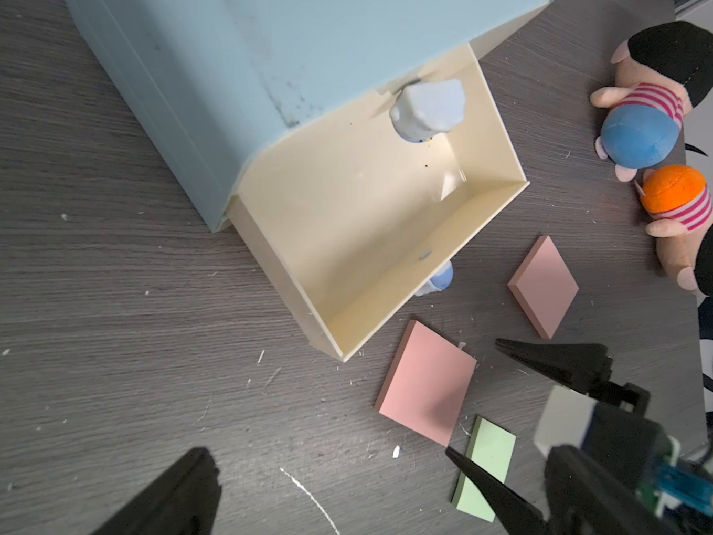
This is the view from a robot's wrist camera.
(1) What left-right shift would put the TCP in line with the light green sticky note seen at column 490, row 447?
A. 11.1 cm left
B. 11.1 cm right
Solution: B
(2) For this image, determine the depth of the light green sticky note seen at column 490, row 447.
A. 23.1 cm
B. 34.0 cm
C. 15.7 cm
D. 10.7 cm
Solution: B
